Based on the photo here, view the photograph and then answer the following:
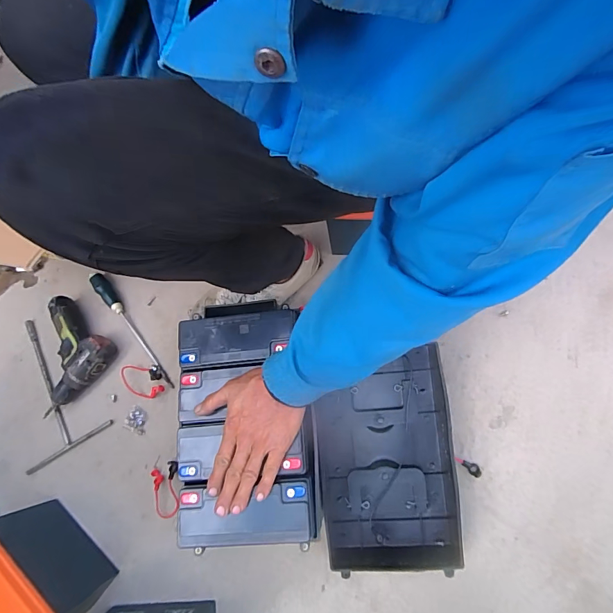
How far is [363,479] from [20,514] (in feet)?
1.931

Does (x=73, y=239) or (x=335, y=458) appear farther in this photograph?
(x=335, y=458)

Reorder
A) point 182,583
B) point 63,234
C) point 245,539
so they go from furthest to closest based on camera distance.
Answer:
point 182,583 → point 245,539 → point 63,234

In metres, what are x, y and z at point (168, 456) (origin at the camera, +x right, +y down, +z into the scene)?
(-0.249, 0.271, 0.697)

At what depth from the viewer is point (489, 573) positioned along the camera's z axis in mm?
599

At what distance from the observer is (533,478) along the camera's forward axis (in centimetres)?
62.2

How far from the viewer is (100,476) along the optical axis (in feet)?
2.306

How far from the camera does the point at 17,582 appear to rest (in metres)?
0.530

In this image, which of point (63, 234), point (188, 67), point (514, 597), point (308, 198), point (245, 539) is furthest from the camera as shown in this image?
point (514, 597)

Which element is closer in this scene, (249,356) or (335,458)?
(249,356)

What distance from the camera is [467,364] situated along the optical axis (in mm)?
676

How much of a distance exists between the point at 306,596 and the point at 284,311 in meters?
0.463

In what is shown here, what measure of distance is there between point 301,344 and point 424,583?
0.470 m

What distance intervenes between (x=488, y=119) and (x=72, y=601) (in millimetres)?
879

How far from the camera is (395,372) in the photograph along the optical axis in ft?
2.109

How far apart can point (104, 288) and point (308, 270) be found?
0.410 metres

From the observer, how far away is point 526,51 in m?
0.156

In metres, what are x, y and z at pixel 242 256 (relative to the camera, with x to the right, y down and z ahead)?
(-0.080, -0.063, 0.485)

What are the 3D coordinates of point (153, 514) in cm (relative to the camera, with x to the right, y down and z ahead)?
(-27.2, 36.9, 68.7)

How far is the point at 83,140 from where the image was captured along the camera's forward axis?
11.31 inches

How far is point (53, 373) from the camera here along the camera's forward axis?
2.535 feet

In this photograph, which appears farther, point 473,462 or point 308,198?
point 473,462

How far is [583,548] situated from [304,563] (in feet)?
1.419
